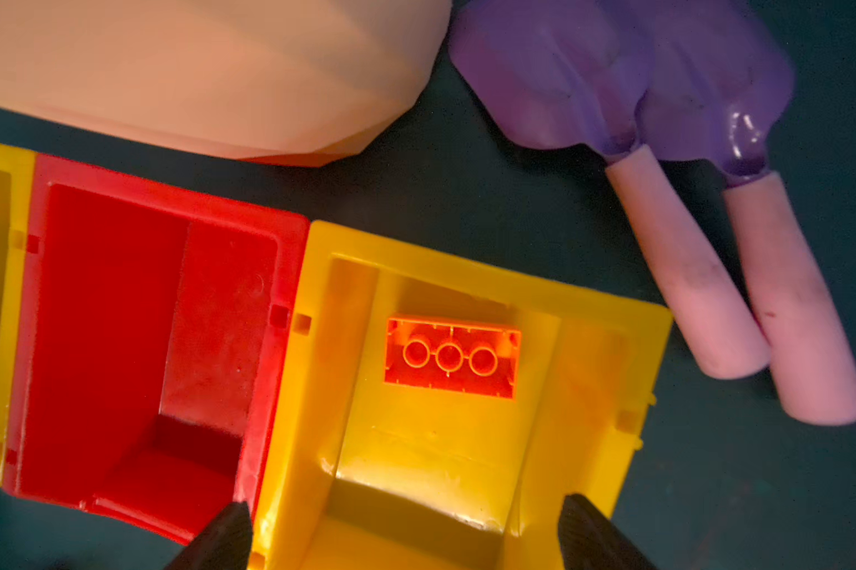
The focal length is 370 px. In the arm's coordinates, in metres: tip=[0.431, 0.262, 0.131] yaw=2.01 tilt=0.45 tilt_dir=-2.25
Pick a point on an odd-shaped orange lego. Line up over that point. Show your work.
Odd-shaped orange lego: at (446, 354)
Where the gripper would land: (428, 395)
Gap right in the picture ≈ 0.011 m
Gap up in the picture ≈ 0.027 m
Picture right, in the arm's axes = (cos(yaw), sin(yaw)) = (cos(2.01), sin(2.01)) = (-0.425, 0.905)
Picture up, in the arm's axes = (-sin(yaw), cos(yaw)) = (-0.905, -0.425)
Move = gap right × picture right + gap up × picture up = 0.011 × (-0.425, 0.905) + 0.027 × (-0.905, -0.425) = (-0.029, -0.002) m
Goal = tip + move = (0.431, 0.262) + (-0.029, -0.002) = (0.402, 0.260) m
Distance to move = √((-0.029)² + (-0.002)²) = 0.029 m
Lined up before the move (within 0.02 m)? 0.029 ≥ 0.02, so no
